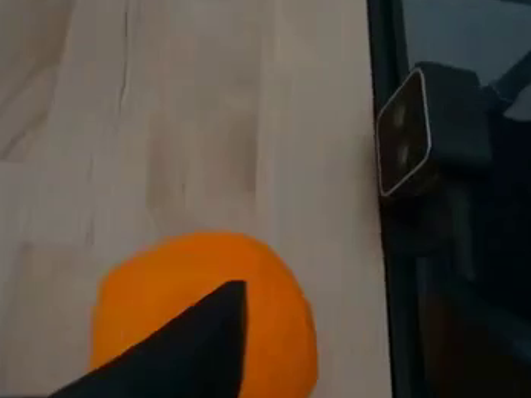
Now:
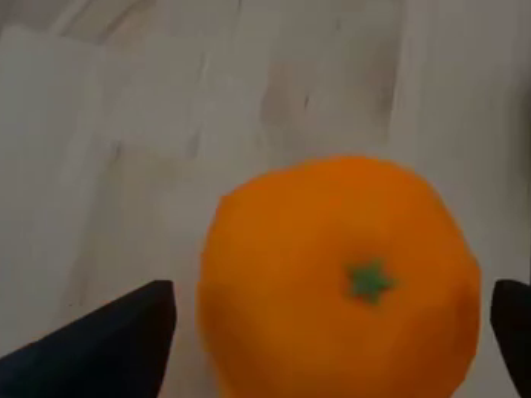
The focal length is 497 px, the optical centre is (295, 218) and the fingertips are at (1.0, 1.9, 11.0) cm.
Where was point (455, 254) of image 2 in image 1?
[287, 303]
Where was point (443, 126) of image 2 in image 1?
[300, 188]
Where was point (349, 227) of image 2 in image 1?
[199, 292]
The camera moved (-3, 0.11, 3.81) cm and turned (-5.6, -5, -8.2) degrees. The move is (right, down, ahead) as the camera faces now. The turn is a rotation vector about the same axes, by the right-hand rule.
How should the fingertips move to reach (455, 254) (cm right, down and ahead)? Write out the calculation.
Same point in image 1: (287, 303)
Lens distortion: small
With the camera's turn undone = (287, 303) rotated by (5.6, 5, 8.2) degrees = (322, 255)
Parallax in x = 322 - 455 = -133 px
Pixels from centre = 322 - 295 = 27 px
Depth = (focal length * move right - pixels from centre * move ahead) / parallax = (497 * (-3) - 27 * 3.81) / (-133) = (-1491 - 102.87) / (-133) = -1593.87 / (-133) = 12.0 cm
Right of the camera = (x - centre x) * depth / focal length = (455 - 295) * 12.0 / 497 = 3.9 cm
Down from the camera = (y - centre y) * depth / focal length = (254 - 218) * 12.0 / 497 = 0.9 cm
From the fingertips = (right, down, depth) - fingertips = (3.9, 0.9, 12.0) - (1.0, 1.9, 11.0) = (2.9, -1.0, 1.0) cm
Would the fingertips close on that exact spot? maybe
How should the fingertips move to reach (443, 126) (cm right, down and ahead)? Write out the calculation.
Same point in image 1: (300, 188)
Lens distortion: small
With the camera's turn undone = (300, 188) rotated by (5.6, 5, 8.2) degrees = (352, 143)
Parallax in x = 352 - 443 = -91 px
Pixels from centre = 352 - 295 = 57 px
Depth = (focal length * move right - pixels from centre * move ahead) / parallax = (497 * (-3) - 57 * 3.81) / (-91) = (-1491 - 217.17) / (-91) = -1708.17 / (-91) = 18.8 cm
Right of the camera = (x - centre x) * depth / focal length = (443 - 295) * 18.8 / 497 = 5.6 cm
Down from the camera = (y - centre y) * depth / focal length = (126 - 218) * 18.8 / 497 = -3.5 cm
From the fingertips = (right, down, depth) - fingertips = (5.6, -3.5, 18.8) - (1.0, 1.9, 11.0) = (4.6, -5.4, 7.8) cm
Would the fingertips close on that exact spot? no
